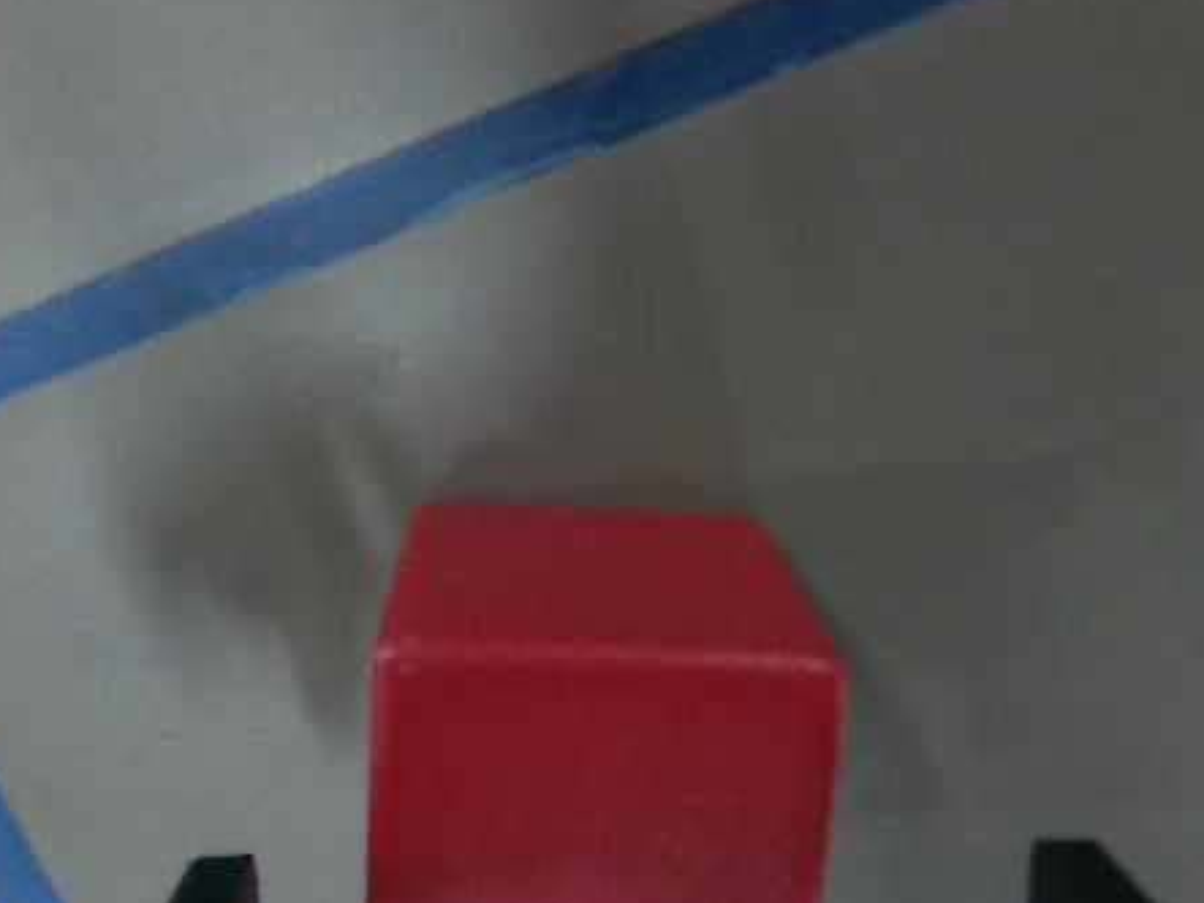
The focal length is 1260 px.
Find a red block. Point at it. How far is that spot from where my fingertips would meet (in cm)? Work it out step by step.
Where the fingertips would meet: pixel (635, 876), depth ≈ 16.0 cm
Red block: pixel (612, 684), depth ≈ 12.9 cm
Ahead = object depth - fingertip depth = 12.9 - 16.0 = -3.1 cm
Right of the fingertips ≈ -0.5 cm
Down from the fingertips ≈ -3.1 cm
Distance = √(ahead² + right² + down²) = √((-3.1)² + (-0.5)² + (-3.1)²) = 4.4 cm
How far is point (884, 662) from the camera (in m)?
0.182
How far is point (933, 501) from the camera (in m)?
0.176
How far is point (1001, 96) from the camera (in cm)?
16.3
